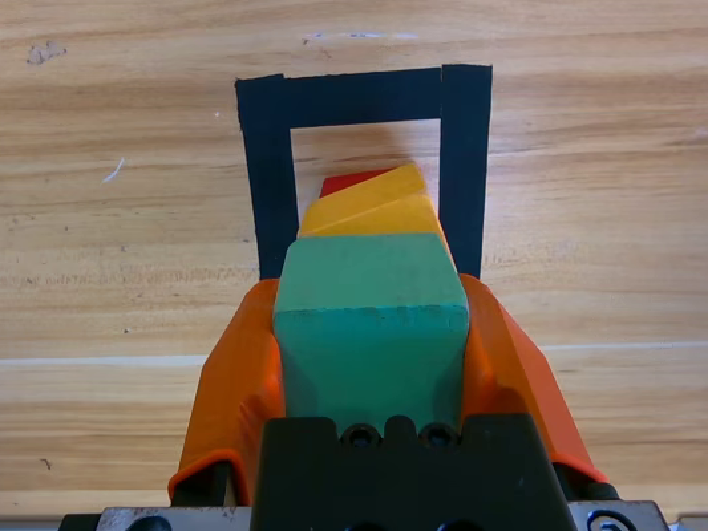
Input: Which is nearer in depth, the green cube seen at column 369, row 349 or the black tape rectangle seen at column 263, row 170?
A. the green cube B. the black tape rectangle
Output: A. the green cube
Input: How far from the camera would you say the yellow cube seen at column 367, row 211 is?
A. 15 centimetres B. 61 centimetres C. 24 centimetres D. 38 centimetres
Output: A. 15 centimetres
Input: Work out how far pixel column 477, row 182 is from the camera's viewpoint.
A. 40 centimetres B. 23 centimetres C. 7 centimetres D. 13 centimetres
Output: B. 23 centimetres
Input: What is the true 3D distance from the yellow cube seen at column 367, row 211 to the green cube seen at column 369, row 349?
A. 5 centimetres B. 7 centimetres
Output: A. 5 centimetres
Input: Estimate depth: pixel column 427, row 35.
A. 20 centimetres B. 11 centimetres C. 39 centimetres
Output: A. 20 centimetres
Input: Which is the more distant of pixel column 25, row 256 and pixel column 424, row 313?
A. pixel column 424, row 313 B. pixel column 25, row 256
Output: B. pixel column 25, row 256
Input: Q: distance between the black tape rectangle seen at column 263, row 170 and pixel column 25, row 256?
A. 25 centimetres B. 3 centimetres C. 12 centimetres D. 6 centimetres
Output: C. 12 centimetres
